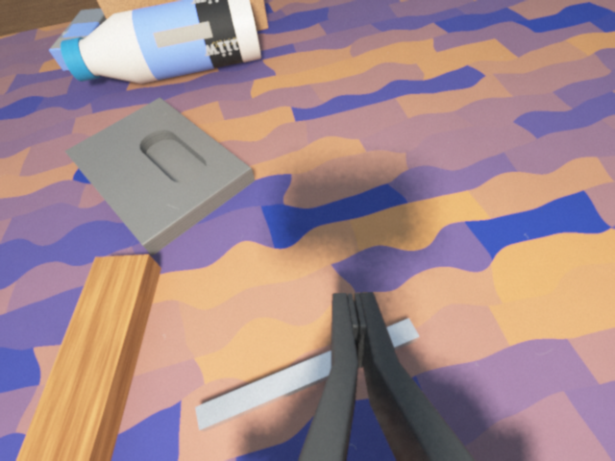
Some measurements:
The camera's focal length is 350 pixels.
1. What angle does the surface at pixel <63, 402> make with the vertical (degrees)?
90
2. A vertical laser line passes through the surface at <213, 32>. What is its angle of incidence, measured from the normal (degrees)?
65
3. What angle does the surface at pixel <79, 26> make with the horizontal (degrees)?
0
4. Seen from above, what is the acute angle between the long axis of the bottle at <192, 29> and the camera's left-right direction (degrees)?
13
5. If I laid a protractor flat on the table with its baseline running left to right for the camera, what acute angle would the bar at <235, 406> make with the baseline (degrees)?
21
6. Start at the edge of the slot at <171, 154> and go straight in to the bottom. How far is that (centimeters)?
0.9
